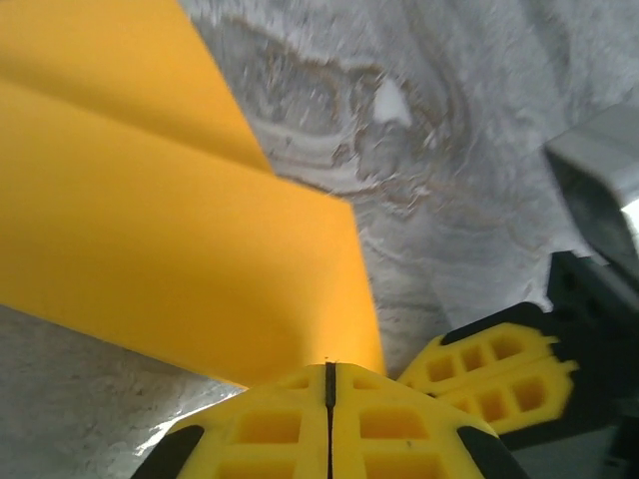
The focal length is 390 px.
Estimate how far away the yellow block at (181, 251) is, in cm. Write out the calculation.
Real size ~ 4.9 cm
Edges: (146, 353), (216, 155)
Size in pixels = sqrt((216 - 146)**2 + (353 - 155)**2) = 210 px
Distance = focal length * real size / size in pixels = 390 * 4.9 / 210 = 9.1 cm
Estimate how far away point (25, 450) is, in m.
0.08
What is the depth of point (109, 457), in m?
0.09
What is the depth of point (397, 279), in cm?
15.2
